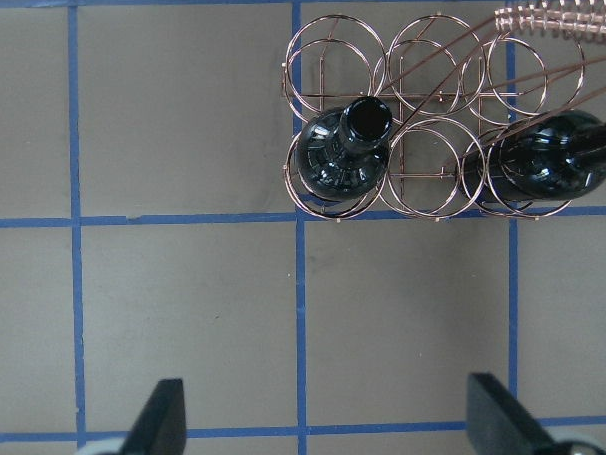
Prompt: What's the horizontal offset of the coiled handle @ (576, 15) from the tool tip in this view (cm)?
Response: Right 11 cm.

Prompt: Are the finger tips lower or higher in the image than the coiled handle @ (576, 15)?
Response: Lower.

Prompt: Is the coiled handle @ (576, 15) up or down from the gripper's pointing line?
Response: Up.

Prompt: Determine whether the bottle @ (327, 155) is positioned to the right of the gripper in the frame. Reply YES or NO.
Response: YES.

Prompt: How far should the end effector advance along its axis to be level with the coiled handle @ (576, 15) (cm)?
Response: 4 cm.

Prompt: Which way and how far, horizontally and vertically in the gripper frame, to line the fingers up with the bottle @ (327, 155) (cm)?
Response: Right 2 cm, up 9 cm.

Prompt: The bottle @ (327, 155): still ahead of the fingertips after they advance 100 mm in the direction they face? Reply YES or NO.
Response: YES.

